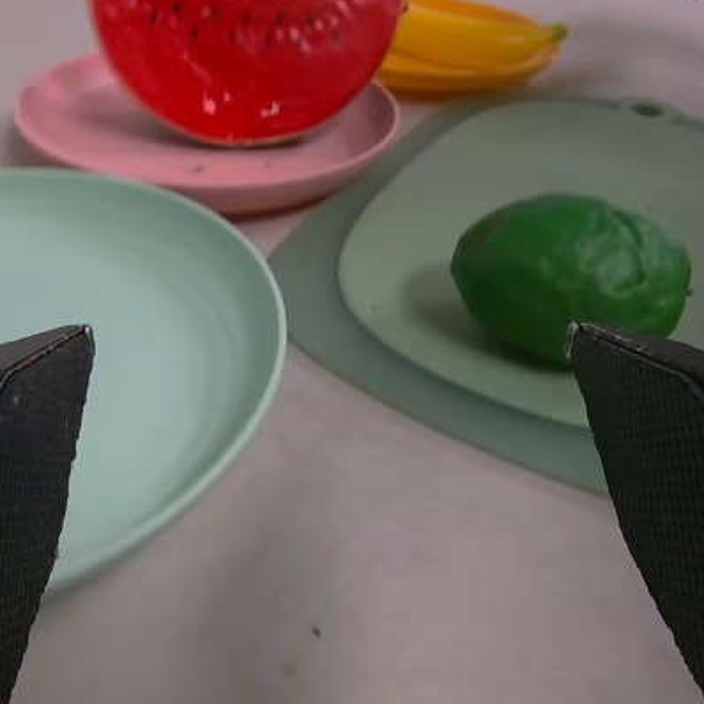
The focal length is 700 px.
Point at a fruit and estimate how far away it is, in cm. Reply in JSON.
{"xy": [239, 62], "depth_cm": 34.0}
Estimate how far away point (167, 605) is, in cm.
16.0
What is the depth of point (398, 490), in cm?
18.9
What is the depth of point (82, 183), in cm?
27.9
